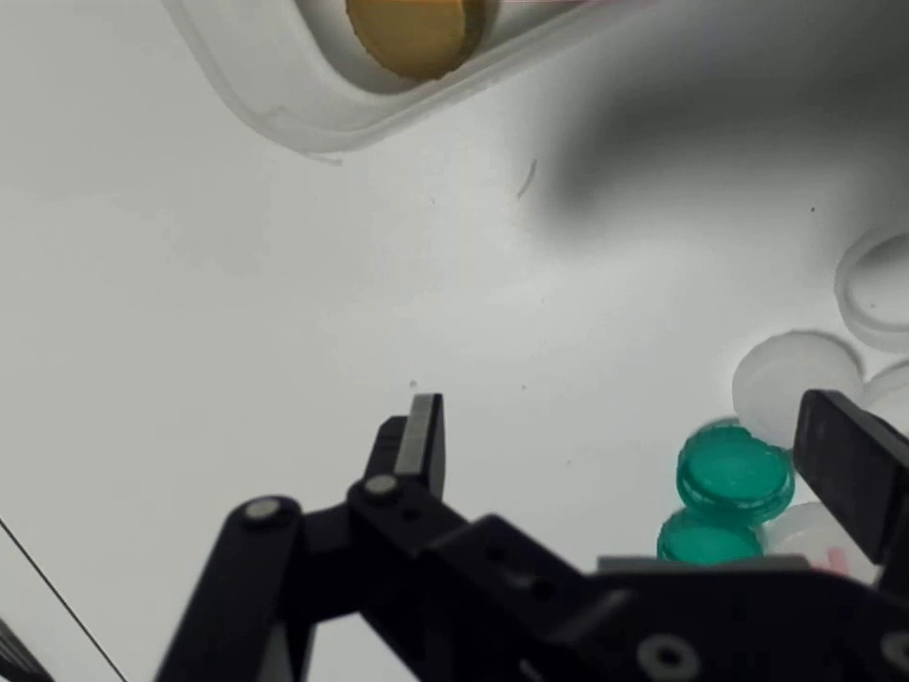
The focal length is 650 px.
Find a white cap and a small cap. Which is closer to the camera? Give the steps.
White cap: pixel (796, 363), depth: about 21.2 cm
Small cap: pixel (700, 538), depth: about 25.3 cm
Depths: 21.2 < 25.3
Closer: white cap
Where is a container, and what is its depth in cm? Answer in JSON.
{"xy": [296, 77], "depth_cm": 19.3}
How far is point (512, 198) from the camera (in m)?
0.21
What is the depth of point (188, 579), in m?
0.36
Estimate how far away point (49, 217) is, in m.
0.26
